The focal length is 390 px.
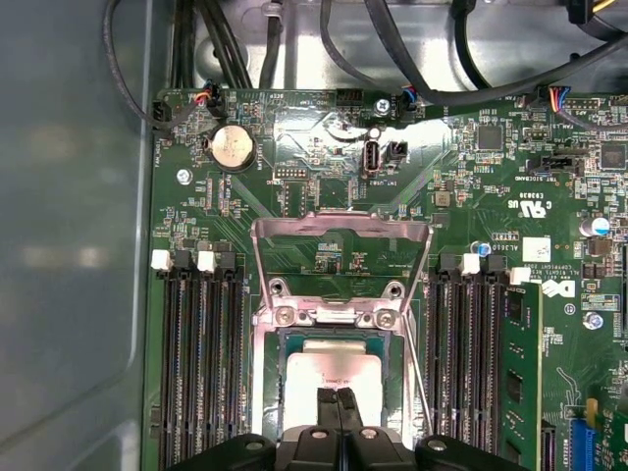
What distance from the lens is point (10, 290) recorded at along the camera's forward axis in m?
0.107

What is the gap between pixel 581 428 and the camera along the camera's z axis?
172 mm

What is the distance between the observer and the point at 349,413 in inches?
5.05

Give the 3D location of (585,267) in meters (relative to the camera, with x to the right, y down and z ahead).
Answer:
(0.127, 0.013, 0.179)

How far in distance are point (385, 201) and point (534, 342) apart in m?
0.086

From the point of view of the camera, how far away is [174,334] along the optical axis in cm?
18.2

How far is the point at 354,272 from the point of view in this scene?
0.604 feet

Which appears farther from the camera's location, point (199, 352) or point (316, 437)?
point (199, 352)

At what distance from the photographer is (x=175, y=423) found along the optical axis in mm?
182

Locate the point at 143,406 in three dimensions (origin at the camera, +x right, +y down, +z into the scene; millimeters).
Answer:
(-81, 80, 184)

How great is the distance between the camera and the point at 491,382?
0.584ft

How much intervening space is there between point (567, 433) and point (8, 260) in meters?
0.231

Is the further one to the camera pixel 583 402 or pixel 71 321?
pixel 583 402

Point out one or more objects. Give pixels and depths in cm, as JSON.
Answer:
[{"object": "cpu", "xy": [328, 363], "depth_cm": 17.4}]

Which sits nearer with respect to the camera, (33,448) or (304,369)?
(33,448)

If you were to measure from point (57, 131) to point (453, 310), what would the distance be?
171 mm

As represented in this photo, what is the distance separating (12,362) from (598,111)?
25.2cm

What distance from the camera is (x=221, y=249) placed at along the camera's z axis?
18.6cm
